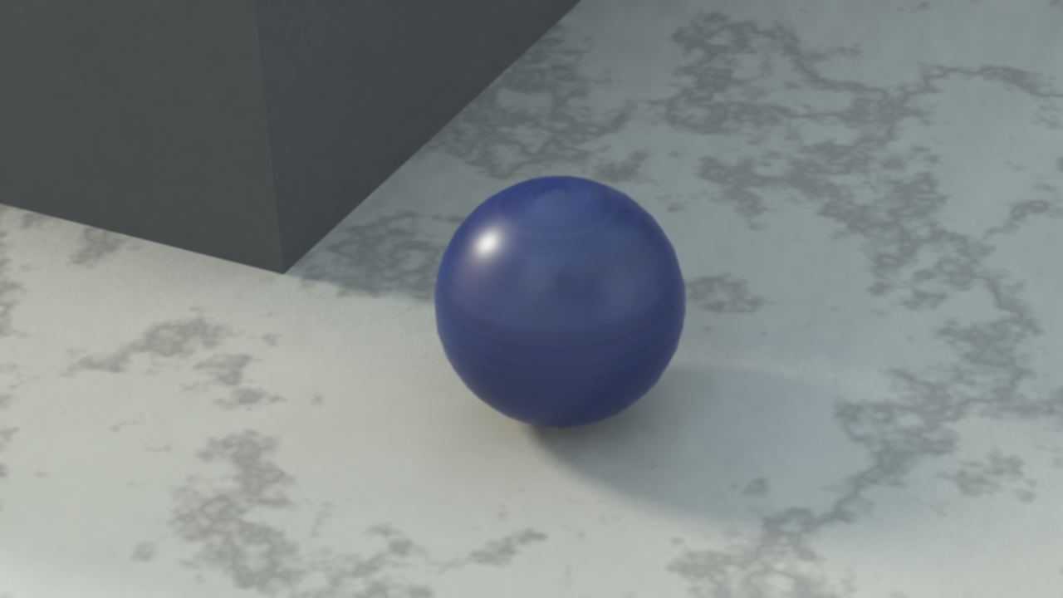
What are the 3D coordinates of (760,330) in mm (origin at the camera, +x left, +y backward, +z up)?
(-41, -477, -6)

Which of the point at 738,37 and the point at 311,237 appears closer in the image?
the point at 311,237

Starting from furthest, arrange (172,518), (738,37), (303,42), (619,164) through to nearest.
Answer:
(738,37)
(619,164)
(303,42)
(172,518)

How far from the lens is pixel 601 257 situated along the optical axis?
16.89 inches

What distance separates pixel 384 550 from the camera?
0.427 m

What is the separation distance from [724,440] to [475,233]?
5.6cm

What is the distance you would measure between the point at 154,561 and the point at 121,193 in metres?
0.105

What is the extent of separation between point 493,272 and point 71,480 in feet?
0.268

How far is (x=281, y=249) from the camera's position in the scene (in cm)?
49.7

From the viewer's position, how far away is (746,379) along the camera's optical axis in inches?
18.28

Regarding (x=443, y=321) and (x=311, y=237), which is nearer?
(x=443, y=321)

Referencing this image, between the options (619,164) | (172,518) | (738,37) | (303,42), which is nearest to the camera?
(172,518)

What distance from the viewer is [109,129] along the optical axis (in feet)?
1.647

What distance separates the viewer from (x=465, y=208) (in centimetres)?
51.8

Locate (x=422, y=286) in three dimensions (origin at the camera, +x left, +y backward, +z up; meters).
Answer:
(0.021, -0.494, 0.002)

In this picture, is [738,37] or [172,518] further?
[738,37]

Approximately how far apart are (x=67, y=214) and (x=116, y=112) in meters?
0.031

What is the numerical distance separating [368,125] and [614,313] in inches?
4.17

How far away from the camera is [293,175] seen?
1.624 feet

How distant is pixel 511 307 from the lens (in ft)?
1.405

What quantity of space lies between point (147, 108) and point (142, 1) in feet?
0.075

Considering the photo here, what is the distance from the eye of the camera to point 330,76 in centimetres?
49.9

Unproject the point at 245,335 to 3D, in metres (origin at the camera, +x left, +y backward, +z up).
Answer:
(0.052, -0.483, -0.007)
